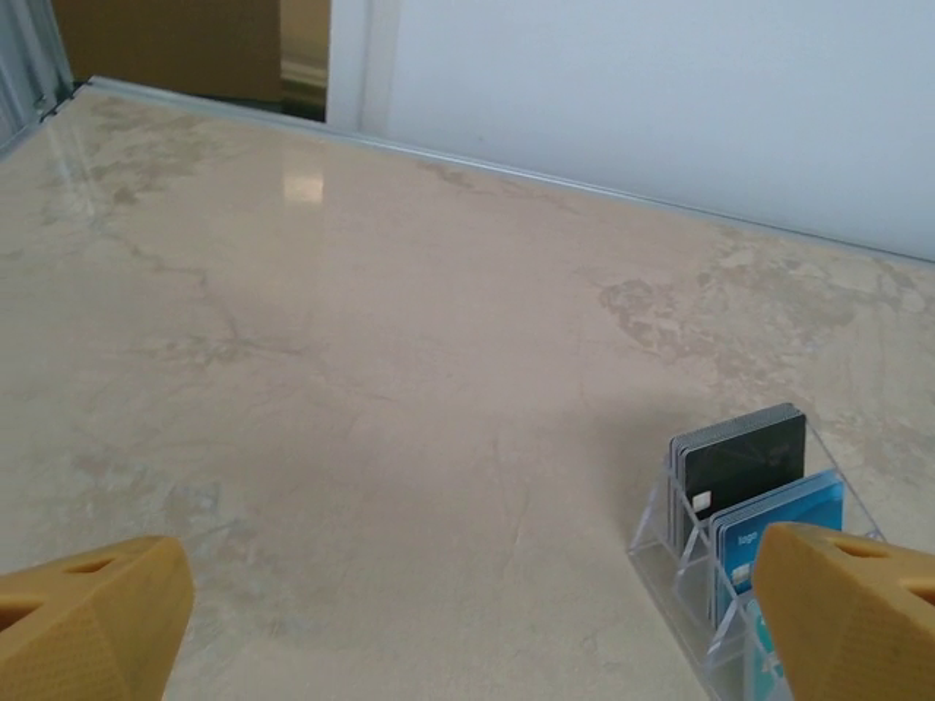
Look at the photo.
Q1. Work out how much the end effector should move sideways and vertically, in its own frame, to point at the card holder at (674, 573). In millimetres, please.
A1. 110 millimetres right, 166 millimetres down

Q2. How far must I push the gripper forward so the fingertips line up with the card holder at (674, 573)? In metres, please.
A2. ~0.147 metres

